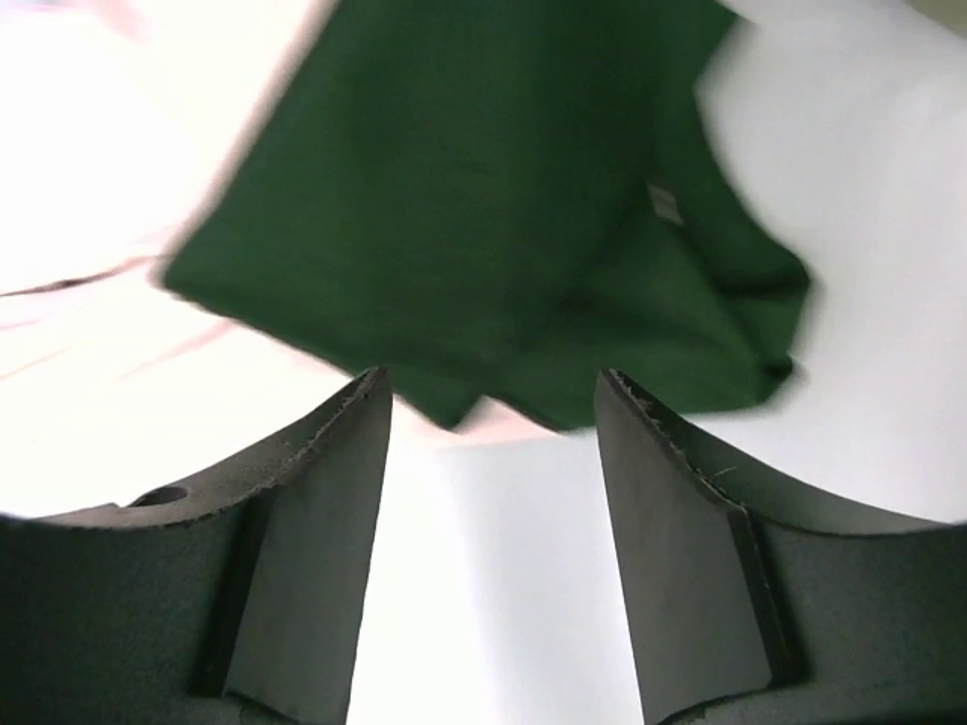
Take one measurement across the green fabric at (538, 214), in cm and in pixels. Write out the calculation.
Physical size ≈ 25.0 cm
Edge pixels: (210, 214), (747, 214)
Size in pixels = 747 - 210 = 537 px
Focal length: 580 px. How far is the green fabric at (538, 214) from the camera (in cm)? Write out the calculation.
Distance from the camera = focal length * physical size / size in pixels = 580 * 25.0 / 537 = 27.0 cm
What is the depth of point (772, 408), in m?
0.252
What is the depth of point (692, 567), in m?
0.082
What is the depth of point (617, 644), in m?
0.289
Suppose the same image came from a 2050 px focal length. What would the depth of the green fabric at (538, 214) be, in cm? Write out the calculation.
Distance from the camera = focal length * physical size / size in pixels = 2050 * 25.0 / 537 = 95.4 cm
